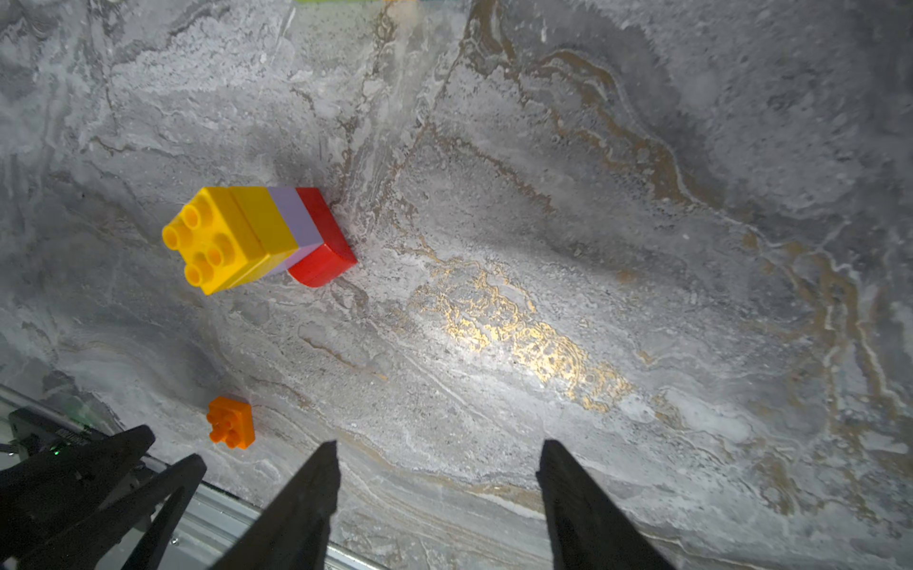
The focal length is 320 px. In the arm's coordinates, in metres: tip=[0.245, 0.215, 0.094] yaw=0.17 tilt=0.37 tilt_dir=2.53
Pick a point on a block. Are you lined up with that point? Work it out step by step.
Block: pixel (229, 416)
Where the gripper would land: (487, 342)
Offset right in the picture ≈ -0.186 m
Offset up in the picture ≈ -0.074 m
Picture right, in the arm's axes = (cos(yaw), sin(yaw)) = (cos(0.17), sin(0.17)) = (0.986, 0.169)
Picture up, in the arm's axes = (-sin(yaw), cos(yaw)) = (-0.169, 0.986)
Move = offset right * picture right + offset up * picture up = -0.186 * (0.986, 0.169) + (-0.074) * (-0.169, 0.986) = (-0.171, -0.104) m
New position = tip + move = (0.245, 0.215) + (-0.171, -0.104) = (0.074, 0.111) m
Distance to move = sqrt((-0.171)^2 + (-0.104)^2) = 0.200 m
Lined up (within 0.02 m)? 0.200 >= 0.02, so no
